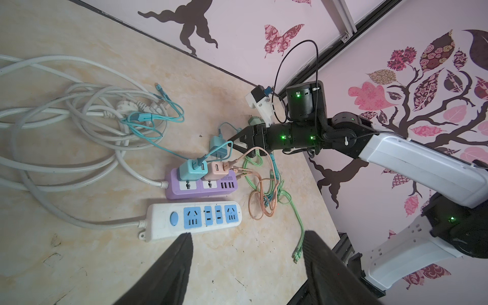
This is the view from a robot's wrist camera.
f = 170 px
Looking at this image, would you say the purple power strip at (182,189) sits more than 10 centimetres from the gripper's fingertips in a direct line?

yes

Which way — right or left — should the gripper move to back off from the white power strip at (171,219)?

right

